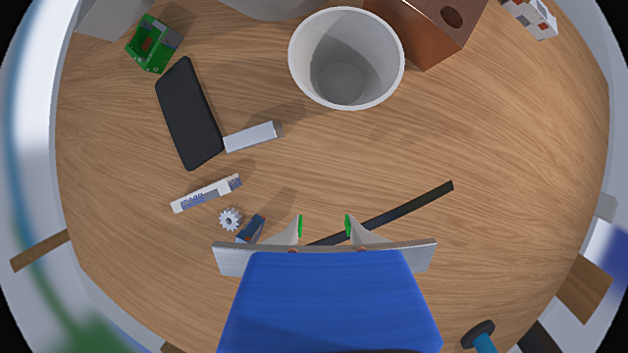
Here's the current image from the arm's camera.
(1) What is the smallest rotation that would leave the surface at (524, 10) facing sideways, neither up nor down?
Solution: 0°
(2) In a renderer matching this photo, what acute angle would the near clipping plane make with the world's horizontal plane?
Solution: 13°
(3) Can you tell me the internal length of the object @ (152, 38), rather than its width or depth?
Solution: 6.8 cm
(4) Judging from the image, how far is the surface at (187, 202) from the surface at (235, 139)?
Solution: 10.0 cm
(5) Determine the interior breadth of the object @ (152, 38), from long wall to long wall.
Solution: 4.5 cm
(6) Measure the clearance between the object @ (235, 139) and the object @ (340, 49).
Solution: 4.3 cm
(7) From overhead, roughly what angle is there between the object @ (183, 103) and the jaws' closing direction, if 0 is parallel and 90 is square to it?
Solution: 64°
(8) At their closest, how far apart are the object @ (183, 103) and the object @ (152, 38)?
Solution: 0.8 cm
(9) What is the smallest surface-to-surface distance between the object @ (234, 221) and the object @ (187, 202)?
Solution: 2.0 cm
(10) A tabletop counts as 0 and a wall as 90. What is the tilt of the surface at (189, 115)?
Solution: 0°
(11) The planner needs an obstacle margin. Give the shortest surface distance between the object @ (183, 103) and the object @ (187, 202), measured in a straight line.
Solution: 2.4 cm
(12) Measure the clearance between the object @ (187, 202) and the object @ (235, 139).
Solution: 2.6 cm
